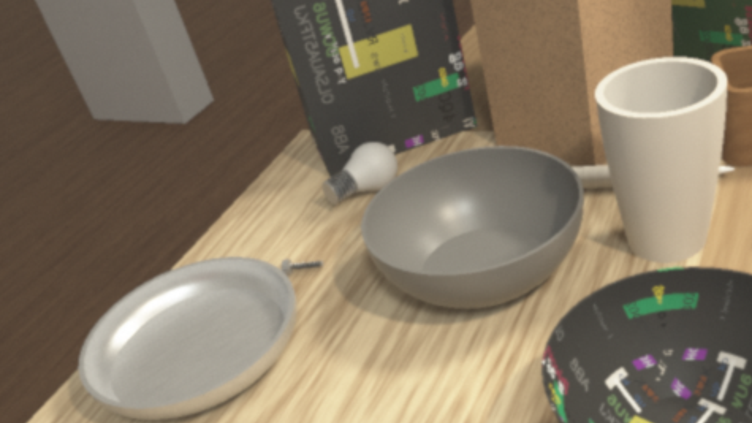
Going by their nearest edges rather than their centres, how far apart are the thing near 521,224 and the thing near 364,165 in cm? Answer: 5.5
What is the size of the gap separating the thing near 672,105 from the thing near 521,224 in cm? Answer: 1.5
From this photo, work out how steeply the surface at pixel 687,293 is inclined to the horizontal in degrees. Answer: 71
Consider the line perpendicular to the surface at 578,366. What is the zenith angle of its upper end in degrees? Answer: 63
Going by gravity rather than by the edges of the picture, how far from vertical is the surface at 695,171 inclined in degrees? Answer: 6
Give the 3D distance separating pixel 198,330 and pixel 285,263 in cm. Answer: 6.5
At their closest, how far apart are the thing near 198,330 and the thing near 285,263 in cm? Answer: 1.3
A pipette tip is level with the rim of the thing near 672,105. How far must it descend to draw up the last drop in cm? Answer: 8.2
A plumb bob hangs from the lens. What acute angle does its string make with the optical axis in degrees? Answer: 59
